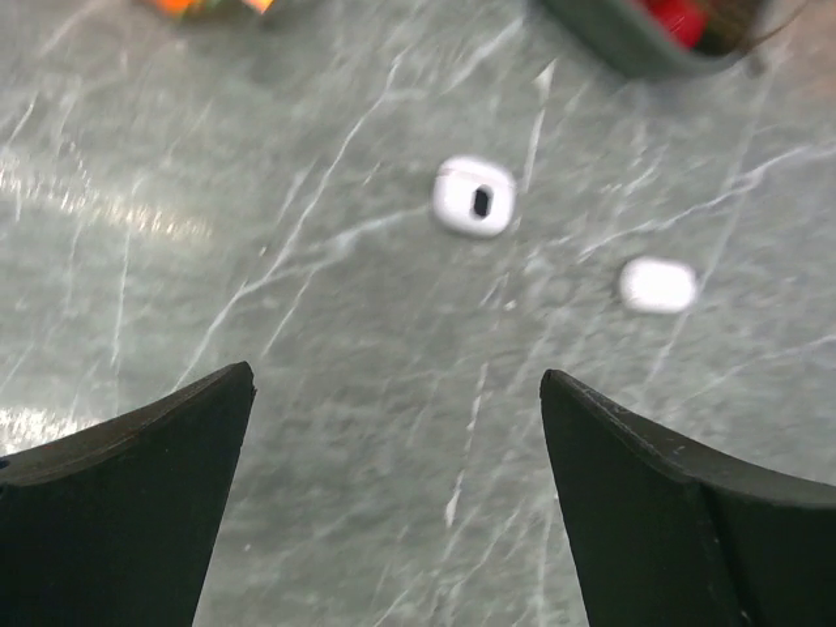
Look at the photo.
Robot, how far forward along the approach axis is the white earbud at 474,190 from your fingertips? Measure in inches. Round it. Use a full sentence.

Along the tool axis, the white earbud at 474,190 sits beyond the tool tip by 7in.

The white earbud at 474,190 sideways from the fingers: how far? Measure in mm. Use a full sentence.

Relative to the jaws, the side-to-side position of the white earbud at 474,190 is 39mm to the right.

